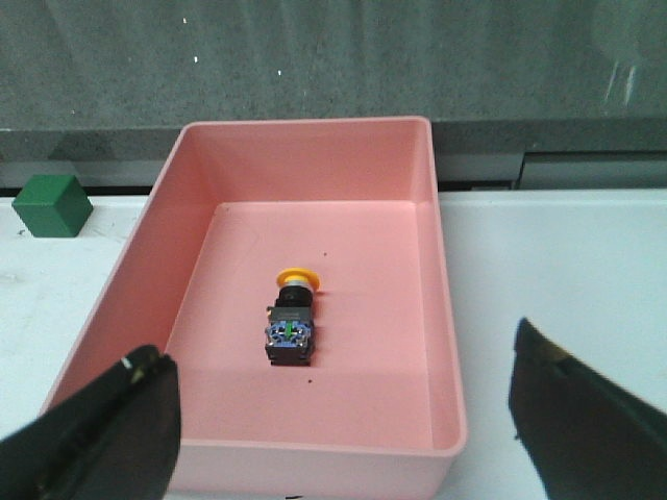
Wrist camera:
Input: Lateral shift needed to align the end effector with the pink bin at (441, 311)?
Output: Right: 2.7 inches
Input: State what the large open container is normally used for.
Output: Holding or storing items
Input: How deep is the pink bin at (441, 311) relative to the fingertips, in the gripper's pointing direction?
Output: 7.8 inches
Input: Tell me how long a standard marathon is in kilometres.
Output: A standard marathon is about 42.2 kilometres long.
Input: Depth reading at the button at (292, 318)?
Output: 16.1 inches
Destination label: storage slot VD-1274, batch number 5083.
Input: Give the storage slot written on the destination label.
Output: The storage slot is VD-1274.
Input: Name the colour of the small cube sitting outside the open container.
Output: The cube is green.
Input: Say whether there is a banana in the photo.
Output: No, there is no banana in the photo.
